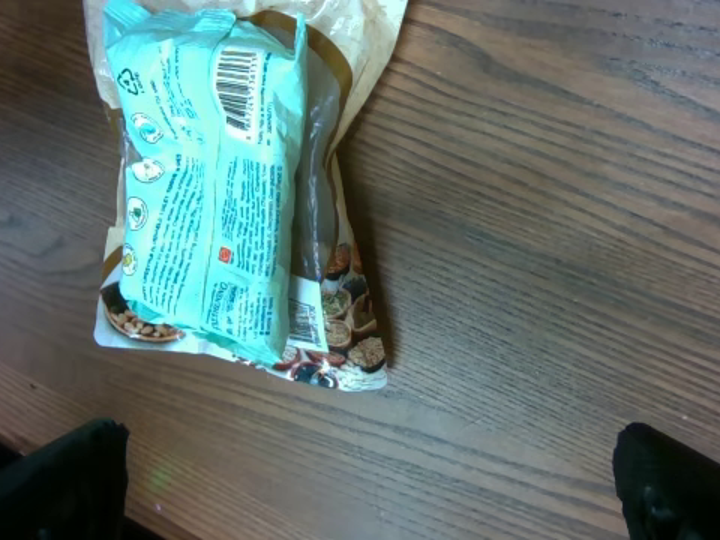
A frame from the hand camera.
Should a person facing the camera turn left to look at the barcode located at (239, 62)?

No.

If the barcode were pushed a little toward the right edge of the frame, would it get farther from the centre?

No.

